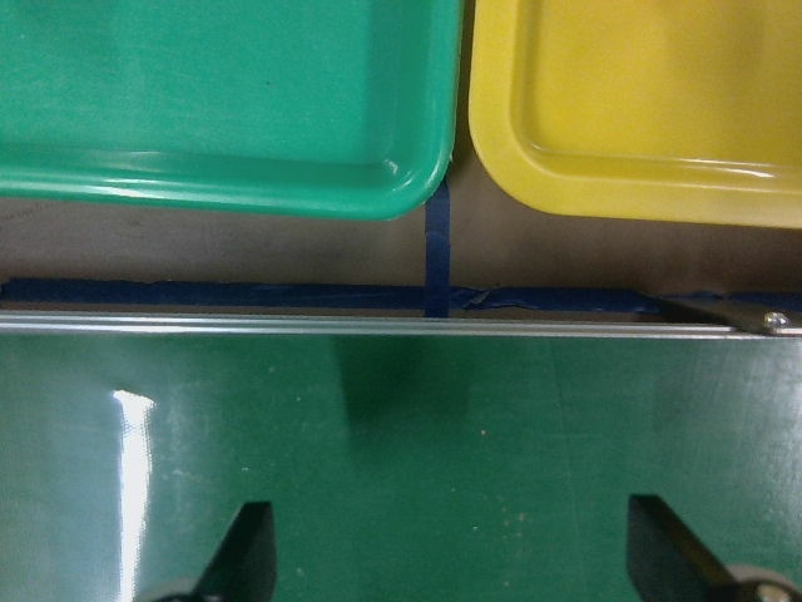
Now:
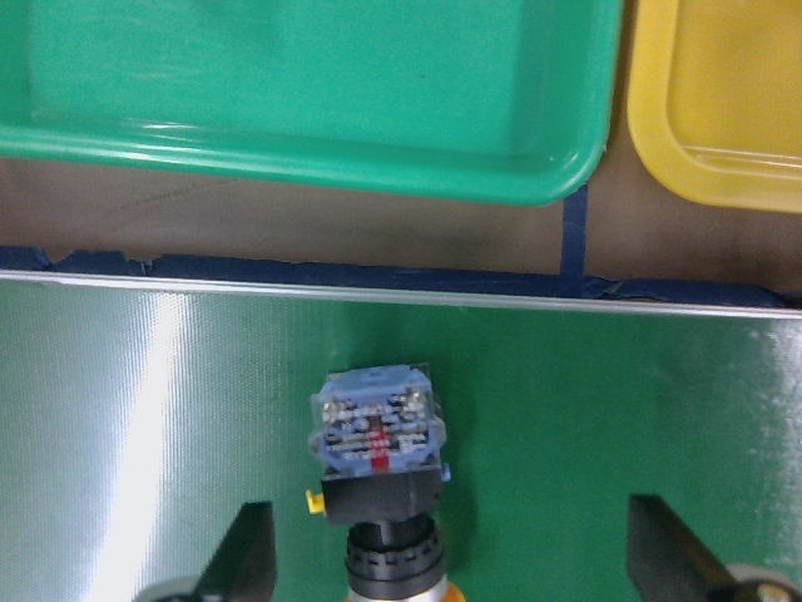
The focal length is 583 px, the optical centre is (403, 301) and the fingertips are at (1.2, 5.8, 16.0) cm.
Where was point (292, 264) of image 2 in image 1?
[146, 283]
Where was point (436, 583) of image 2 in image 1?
out of view
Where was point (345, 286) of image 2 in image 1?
[202, 305]
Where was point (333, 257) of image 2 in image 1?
[188, 276]
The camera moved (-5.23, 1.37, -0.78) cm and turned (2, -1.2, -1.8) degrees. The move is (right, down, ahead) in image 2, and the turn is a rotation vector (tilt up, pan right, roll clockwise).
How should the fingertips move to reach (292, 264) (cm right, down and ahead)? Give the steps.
Match in image 1: (146, 283)
Lens distortion: small
With the camera's turn undone = (146, 283) rotated by (-2, 1.2, 1.8) degrees = (161, 296)
Shift in x = 161 - 292 = -131 px
Pixels from centre = 161 - 403 = -242 px
Depth = (focal length · move right - pixels from centre · move ahead) / shift = (583 · (-5.23) - (-242) · (-0.78)) / (-131) = (-3049.09 - 188.76) / (-131) = -3237.85 / (-131) = 24.7 cm
Right of the camera = (x - centre x) · depth / focal length = (292 - 403) · 24.7 / 583 = -4.7 cm
Down from the camera = (y - centre y) · depth / focal length = (264 - 301) · 24.7 / 583 = -1.6 cm
From the fingertips = (right, down, depth) - fingertips = (-4.7, -1.6, 24.7) - (1.2, 5.8, 16.0) = (-5.9, -7.4, 8.7) cm
Between the fingers? no
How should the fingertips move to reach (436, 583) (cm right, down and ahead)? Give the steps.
Match in image 1: out of view, so can't triangulate
Depth by eye ≈ 16.4 cm
Right of the camera = (x - centre x) · depth / focal length = (436 - 403) · 16.4 / 583 = 0.9 cm
Down from the camera = (y - centre y) · depth / focal length = (583 - 301) · 16.4 / 583 = 7.9 cm
From the fingertips = (right, down, depth) - fingertips = (0.9, 7.9, 16.4) - (1.2, 5.8, 16.0) = (-0.3, 2.1, 0.4) cm
Between the fingers? no
